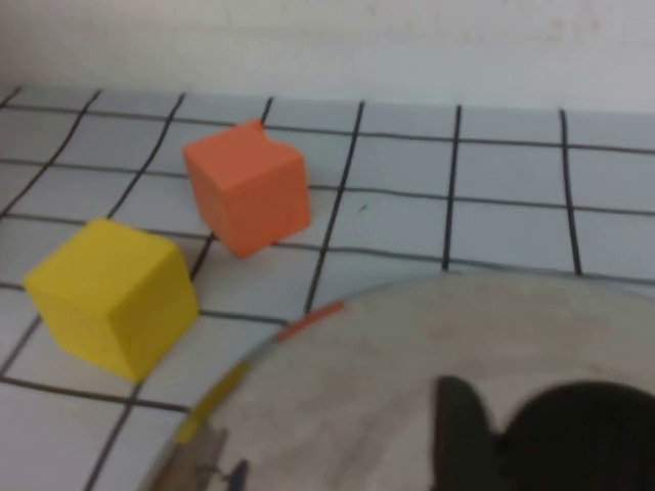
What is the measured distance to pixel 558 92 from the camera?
12.17 inches

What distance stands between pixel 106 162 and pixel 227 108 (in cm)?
7.1

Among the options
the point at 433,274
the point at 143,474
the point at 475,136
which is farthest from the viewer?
the point at 475,136

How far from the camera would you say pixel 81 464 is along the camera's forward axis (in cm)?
18.8

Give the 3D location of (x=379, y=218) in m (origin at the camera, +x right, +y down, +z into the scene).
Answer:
(0.026, -0.015, 0.266)

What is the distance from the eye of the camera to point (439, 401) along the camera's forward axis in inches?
4.18

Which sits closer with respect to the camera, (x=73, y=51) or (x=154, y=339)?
(x=154, y=339)

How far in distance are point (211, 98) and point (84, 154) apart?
76 millimetres

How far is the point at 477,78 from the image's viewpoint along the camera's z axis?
12.24 inches

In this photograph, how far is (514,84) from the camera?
310mm

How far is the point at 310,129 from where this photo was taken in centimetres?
31.5

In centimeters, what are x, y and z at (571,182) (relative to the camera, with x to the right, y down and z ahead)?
(11.2, -3.1, 27.6)

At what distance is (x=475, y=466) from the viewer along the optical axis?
0.282 feet

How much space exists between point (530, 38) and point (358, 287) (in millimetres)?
152

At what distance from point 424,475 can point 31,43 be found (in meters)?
0.307

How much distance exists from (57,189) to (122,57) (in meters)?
0.094

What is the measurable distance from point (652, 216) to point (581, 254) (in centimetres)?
4.1

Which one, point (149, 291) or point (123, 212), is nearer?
point (149, 291)

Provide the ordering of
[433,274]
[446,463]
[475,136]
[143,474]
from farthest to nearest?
[475,136]
[433,274]
[143,474]
[446,463]

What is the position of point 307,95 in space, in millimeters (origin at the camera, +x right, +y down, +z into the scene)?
(-6, -85, 334)

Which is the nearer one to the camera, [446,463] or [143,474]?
[446,463]

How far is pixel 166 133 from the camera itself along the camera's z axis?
31.8 cm

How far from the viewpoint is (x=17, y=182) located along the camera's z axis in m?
0.289
